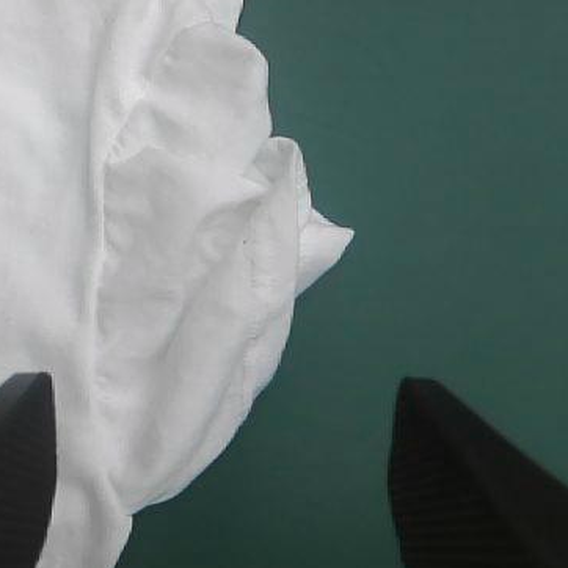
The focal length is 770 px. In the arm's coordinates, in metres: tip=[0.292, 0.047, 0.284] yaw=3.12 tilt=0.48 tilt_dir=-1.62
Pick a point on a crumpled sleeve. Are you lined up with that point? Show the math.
Crumpled sleeve: pixel (218, 233)
Where the gripper would land: (212, 362)
Error right in the image ≈ 0.002 m
Error up in the image ≈ 0.052 m
Image right, in the arm's axes = (cos(yaw), sin(yaw)) = (cos(3.12), sin(3.12)) = (-1.000, 0.022)
Image up, in the arm's axes = (-sin(yaw), cos(yaw)) = (-0.022, -1.000)
Move = error right × image right + error up × image up = 0.002 × (-1.000, 0.022) + 0.052 × (-0.022, -1.000) = (-0.003, -0.052) m
Goal = tip + move = (0.292, 0.047) + (-0.003, -0.052) = (0.289, -0.005) m
Length of the move = √((-0.003)² + (-0.052)²) = 0.052 m
Lined up (within 0.02 m)? 0.052 ≥ 0.02, so no
